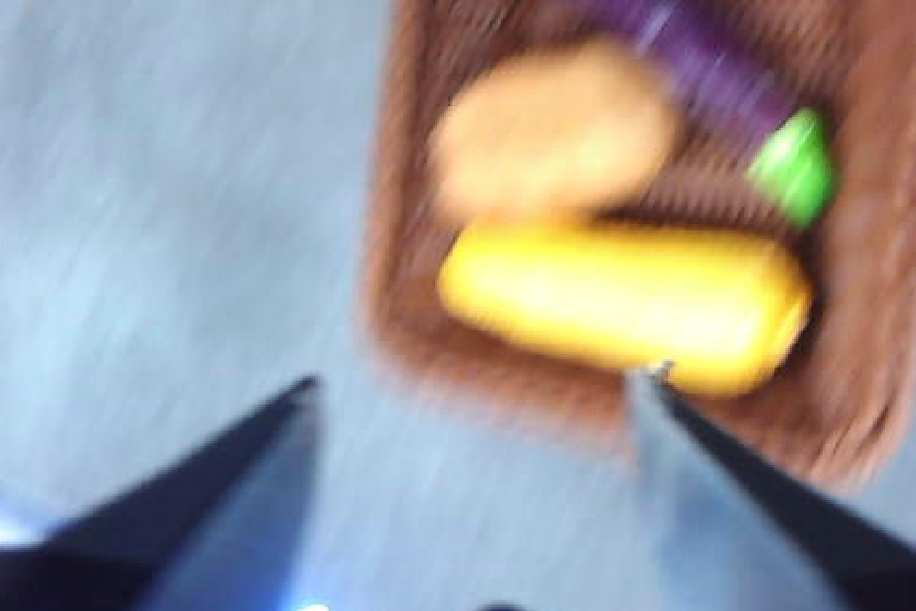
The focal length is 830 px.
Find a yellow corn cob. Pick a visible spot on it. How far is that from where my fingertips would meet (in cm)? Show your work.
Where the fingertips would meet: pixel (491, 395), depth ≈ 13.4 cm
Yellow corn cob: pixel (615, 297), depth ≈ 29.0 cm
Ahead = object depth - fingertip depth = 29.0 - 13.4 = 15.6 cm
Right of the fingertips ≈ 4.3 cm
Down from the fingertips ≈ -0.4 cm
Distance = sqrt(ahead^2 + right^2 + down^2) = sqrt(15.6^2 + 4.3^2 + (-0.4)^2) = 16.2 cm
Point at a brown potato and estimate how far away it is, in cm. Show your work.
Location: (561, 134)
Edge pixels: (432, 157), (675, 109)
Apparent size = sqrt((675 - 432)^2 + (157 - 109)^2) = 248 px
True size ≈ 9.0 cm
Distance from the camera = focal length * true size / apparent size = 830 * 9.0 / 248 = 30.1 cm
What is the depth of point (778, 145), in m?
0.28
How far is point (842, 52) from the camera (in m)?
0.30
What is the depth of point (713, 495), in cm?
9.8
